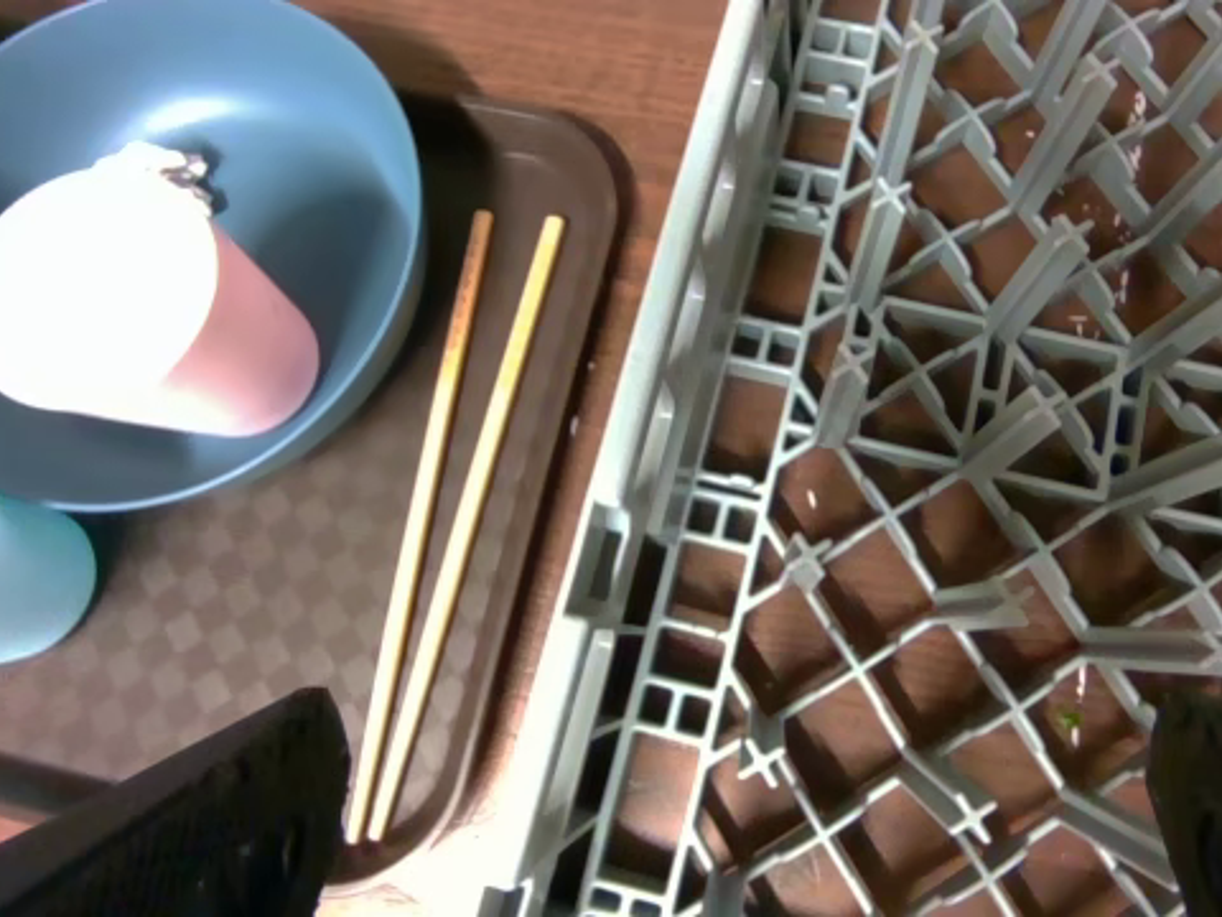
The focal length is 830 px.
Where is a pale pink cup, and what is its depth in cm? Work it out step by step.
Pixel: (131, 327)
Opposite edges: (124, 421), (163, 180)
Span in pixels = √((163 - 124)² + (421 - 180)²) = 244 px
Real span ≈ 7.5 cm
Depth = focal length · real span / span in pixels = 830 · 7.5 / 244 = 25.5 cm
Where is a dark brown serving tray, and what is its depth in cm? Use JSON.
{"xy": [248, 571], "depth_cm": 31.1}
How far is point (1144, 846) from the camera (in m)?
0.249
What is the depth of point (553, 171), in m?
0.339
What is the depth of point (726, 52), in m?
0.238
